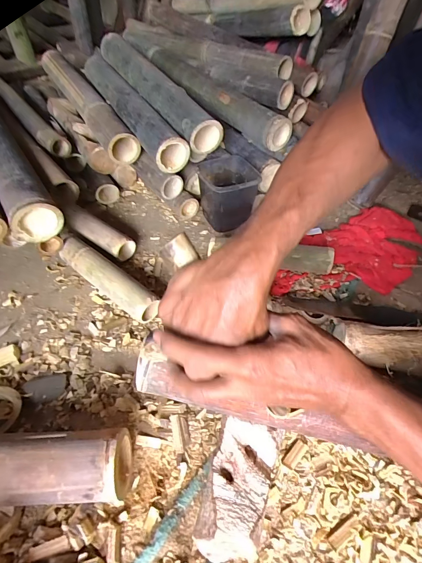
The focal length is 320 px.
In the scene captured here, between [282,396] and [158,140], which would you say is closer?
[282,396]

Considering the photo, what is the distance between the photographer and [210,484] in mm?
368

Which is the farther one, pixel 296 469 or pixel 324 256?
pixel 324 256

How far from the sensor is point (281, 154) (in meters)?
0.750

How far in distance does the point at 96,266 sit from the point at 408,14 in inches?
38.13

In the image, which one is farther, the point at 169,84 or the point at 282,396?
the point at 169,84

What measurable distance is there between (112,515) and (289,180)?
1.406 feet

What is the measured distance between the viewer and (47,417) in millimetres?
461

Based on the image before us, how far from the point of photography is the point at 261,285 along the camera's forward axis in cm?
26.3

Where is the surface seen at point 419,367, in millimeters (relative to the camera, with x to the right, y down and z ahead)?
(306, 126, 477)

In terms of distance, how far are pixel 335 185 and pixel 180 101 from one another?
1.668ft

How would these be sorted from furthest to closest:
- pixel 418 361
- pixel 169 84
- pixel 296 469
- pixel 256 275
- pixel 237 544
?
1. pixel 169 84
2. pixel 418 361
3. pixel 296 469
4. pixel 237 544
5. pixel 256 275

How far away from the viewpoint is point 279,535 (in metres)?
0.384

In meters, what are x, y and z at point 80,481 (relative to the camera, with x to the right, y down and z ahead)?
(-0.143, 0.219, 0.355)

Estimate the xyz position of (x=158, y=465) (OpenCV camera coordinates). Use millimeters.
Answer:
(-70, 246, 432)

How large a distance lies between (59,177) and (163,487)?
0.542 meters

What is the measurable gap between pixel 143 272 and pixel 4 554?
0.443 metres

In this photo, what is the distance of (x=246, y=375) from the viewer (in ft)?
0.870

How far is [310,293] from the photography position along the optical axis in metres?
0.619

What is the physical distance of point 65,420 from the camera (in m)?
0.459

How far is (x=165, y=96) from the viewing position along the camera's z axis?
691 mm

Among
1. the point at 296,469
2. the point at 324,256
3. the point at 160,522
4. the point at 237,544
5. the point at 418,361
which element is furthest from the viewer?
the point at 324,256

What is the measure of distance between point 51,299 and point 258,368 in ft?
1.565
